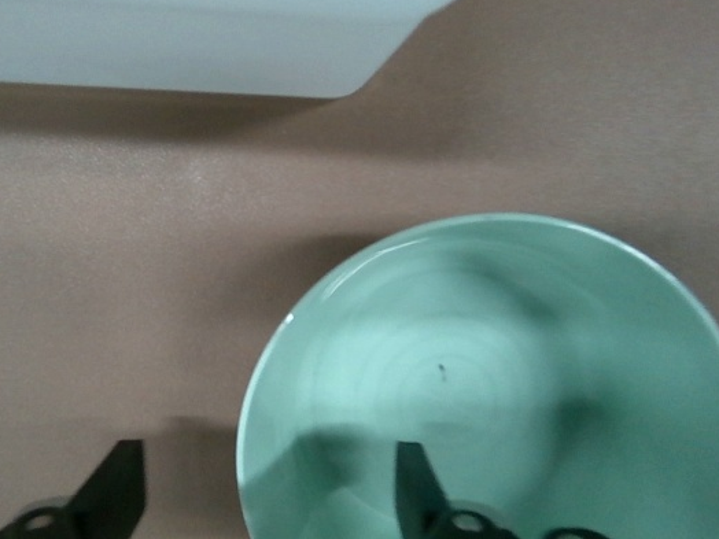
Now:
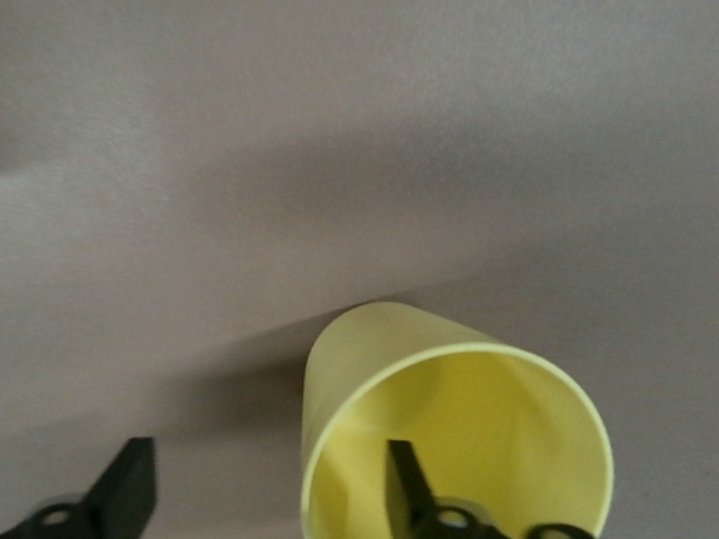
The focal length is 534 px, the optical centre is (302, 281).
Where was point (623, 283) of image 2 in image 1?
out of view
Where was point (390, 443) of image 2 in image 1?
on the gripper
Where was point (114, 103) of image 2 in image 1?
[643, 113]
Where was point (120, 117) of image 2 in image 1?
[644, 129]
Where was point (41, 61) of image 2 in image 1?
[581, 49]
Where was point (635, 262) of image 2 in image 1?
out of view
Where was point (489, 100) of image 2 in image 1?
out of view
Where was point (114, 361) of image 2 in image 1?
[541, 398]
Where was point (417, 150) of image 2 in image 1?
out of view
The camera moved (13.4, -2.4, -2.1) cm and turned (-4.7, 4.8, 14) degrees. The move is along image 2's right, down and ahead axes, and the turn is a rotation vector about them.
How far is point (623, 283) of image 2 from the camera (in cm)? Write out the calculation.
Match in image 1: out of view, so can't triangulate
Estimated depth ≈ 20.8 cm
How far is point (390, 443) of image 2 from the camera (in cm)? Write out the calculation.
Match in image 1: it moves with the camera, so can't triangulate
Estimated depth ≈ 15.1 cm
